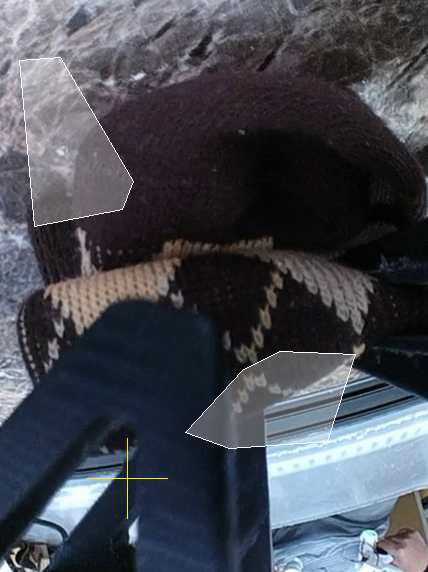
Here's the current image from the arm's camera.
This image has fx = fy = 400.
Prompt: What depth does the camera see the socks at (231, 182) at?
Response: 67 millimeters

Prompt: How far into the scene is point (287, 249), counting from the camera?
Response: 77 millimeters

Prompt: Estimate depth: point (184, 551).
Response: 35 millimeters

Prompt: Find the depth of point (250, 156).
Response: 67 millimeters

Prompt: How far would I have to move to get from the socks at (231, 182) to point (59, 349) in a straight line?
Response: 40 millimeters

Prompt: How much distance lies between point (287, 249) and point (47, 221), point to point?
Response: 49 millimeters

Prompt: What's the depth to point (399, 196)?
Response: 74 millimeters

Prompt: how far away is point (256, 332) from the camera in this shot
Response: 64 millimeters

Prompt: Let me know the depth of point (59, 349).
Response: 63 millimeters

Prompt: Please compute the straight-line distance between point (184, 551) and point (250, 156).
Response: 59 millimeters

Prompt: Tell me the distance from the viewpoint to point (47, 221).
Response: 77 millimeters

